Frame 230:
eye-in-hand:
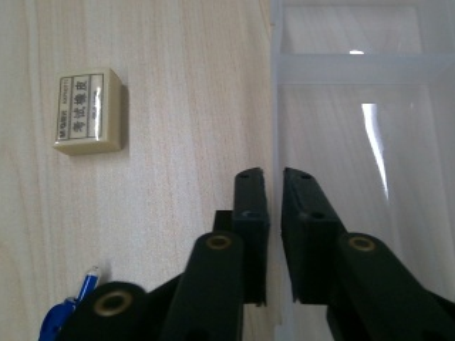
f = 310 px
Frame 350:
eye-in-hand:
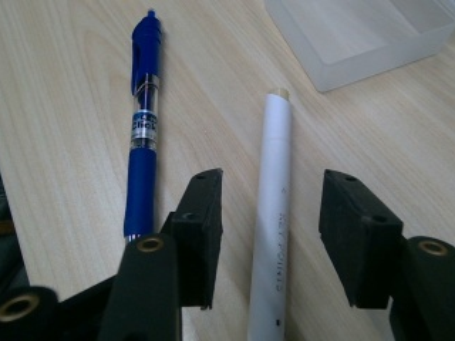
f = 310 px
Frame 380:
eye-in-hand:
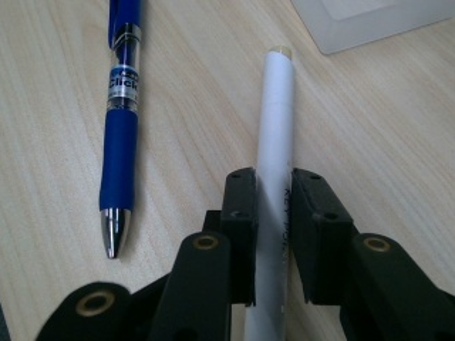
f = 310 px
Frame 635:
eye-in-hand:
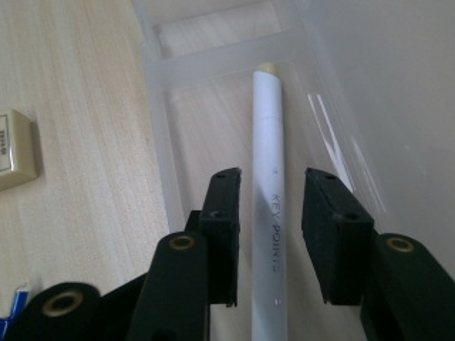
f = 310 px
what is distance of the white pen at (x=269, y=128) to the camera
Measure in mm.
132

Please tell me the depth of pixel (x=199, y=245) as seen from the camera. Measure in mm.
66

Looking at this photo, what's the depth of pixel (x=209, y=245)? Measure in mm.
71

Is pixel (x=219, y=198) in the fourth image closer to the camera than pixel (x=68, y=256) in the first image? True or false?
True.

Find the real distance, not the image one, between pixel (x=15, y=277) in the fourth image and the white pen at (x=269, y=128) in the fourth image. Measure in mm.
123

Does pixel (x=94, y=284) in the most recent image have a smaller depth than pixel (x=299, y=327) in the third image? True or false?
False.

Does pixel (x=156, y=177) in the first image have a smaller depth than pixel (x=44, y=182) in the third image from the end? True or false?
True.

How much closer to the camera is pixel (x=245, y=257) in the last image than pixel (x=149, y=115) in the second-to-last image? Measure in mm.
25

